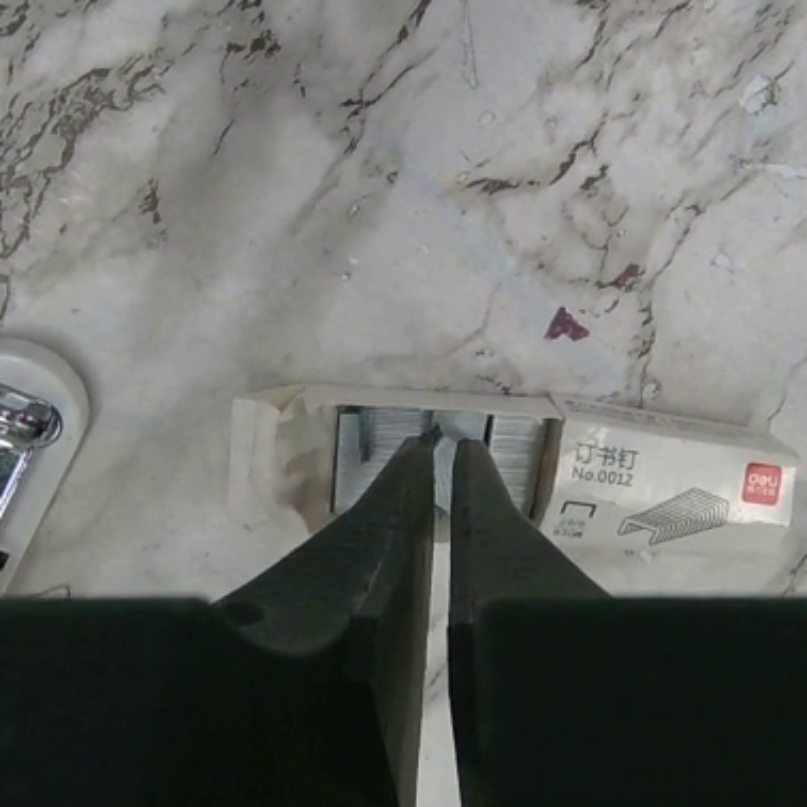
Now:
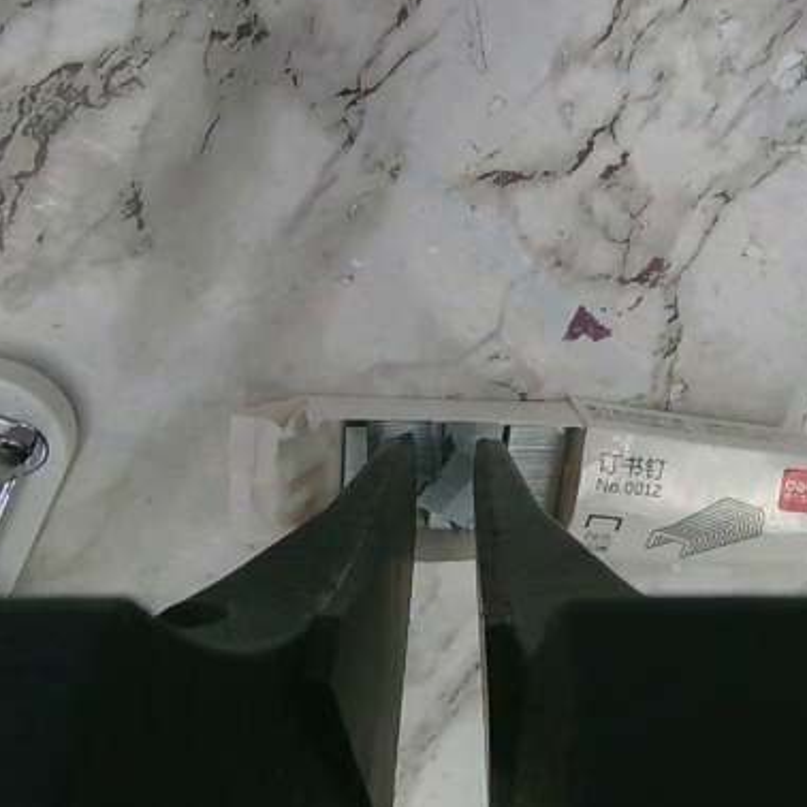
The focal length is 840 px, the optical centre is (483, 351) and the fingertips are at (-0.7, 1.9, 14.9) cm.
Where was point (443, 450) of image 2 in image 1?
[430, 437]
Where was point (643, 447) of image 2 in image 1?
[617, 439]
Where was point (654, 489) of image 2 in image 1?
[626, 479]
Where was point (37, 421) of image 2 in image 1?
[53, 399]
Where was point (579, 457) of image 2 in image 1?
[557, 447]
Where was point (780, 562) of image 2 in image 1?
[746, 553]
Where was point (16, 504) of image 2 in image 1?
[29, 477]
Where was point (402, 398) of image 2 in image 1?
[393, 388]
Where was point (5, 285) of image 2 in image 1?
[28, 271]
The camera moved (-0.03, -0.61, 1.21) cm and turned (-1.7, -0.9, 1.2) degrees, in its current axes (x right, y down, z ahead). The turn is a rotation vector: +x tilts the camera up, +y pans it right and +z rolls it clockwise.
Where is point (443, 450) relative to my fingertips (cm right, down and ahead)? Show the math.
Match in image 1: (430, 437)
Lens distortion: small
Corrected for the turn = (430, 437) rotated by (1.7, 0.9, -1.2) degrees = (445, 413)
Disparity in y = 413 - 450 = -37 px
Pixels from centre = 413 - 351 = 62 px
Depth = (focal length × move down - pixels from centre × move ahead) / disparity = (840 × (-0.61) - 62 × 1.21) / (-37) = (-512.4 - 75.02) / (-37) = -587.42 / (-37) = 15.9 cm
Right of the camera = (x - centre x) × depth / focal length = (443 - 483) × 15.9 / 840 = -0.8 cm
Down from the camera = (y - centre y) × depth / focal length = (450 - 351) × 15.9 / 840 = 1.9 cm
Offset = (right, down, depth) - fingertips = (-0.8, 1.9, 15.9) - (-0.7, 1.9, 14.9) = (-0.1, 0.0, 1.0) cm
Would the fingertips close on that exact spot? maybe
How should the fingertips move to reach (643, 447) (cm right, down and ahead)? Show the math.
Match in image 1: (617, 439)
Lens distortion: small
Corrected for the turn = (617, 439) rotated by (1.7, 0.9, -1.2) degrees = (632, 411)
Disparity in y = 411 - 447 = -36 px
Pixels from centre = 411 - 351 = 60 px
Depth = (focal length × move down - pixels from centre × move ahead) / disparity = (840 × (-0.61) - 60 × 1.21) / (-36) = (-512.4 - 72.6) / (-36) = -585 / (-36) = 16.2 cm
Right of the camera = (x - centre x) × depth / focal length = (643 - 483) × 16.2 / 840 = 3.1 cm
Down from the camera = (y - centre y) × depth / focal length = (447 - 351) × 16.2 / 840 = 1.9 cm
Offset = (right, down, depth) - fingertips = (3.1, 1.9, 16.2) - (-0.7, 1.9, 14.9) = (3.8, 0.0, 1.3) cm
Would the fingertips close on that exact spot? maybe
